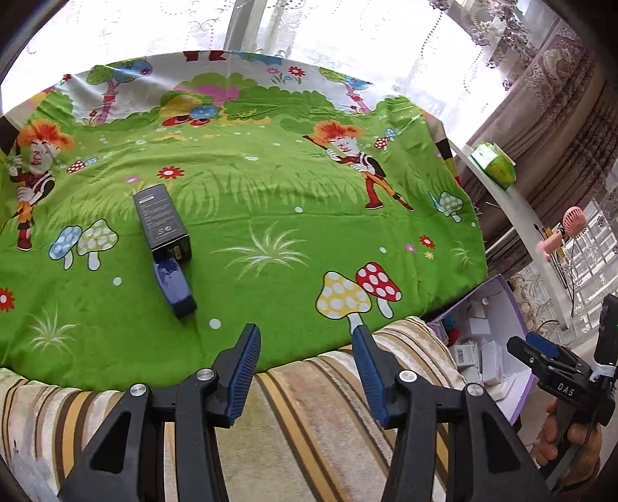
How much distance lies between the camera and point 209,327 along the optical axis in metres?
0.19

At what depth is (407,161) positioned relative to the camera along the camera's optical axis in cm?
40.9

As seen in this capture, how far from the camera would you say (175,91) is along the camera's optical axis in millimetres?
334

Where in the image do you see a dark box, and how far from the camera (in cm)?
(161, 222), 18.8 cm

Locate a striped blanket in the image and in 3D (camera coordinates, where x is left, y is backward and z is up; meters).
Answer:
(309, 409), at (-0.003, -0.131, -0.089)

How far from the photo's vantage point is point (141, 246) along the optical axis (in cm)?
20.9

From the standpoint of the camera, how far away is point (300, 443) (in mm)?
109

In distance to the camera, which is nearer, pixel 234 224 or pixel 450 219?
pixel 234 224

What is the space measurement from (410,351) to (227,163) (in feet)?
1.09

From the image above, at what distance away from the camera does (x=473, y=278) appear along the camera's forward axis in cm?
34.8

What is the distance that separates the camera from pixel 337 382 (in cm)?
15.4

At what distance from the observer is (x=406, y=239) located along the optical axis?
33.5 cm

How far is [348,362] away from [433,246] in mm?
271

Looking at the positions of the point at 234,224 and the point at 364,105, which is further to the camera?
the point at 364,105

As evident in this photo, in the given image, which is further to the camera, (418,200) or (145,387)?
(418,200)

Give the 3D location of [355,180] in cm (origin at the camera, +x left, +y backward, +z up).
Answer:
(-8.8, -38.6, 15.0)

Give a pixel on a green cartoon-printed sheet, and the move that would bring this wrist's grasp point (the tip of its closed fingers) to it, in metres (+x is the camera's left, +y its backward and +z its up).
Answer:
(269, 200), offset (0.045, -0.166, 0.121)

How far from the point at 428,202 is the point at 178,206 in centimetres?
40.5

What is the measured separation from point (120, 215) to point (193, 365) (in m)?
0.20

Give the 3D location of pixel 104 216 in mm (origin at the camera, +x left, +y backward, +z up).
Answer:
(242, -207, 62)
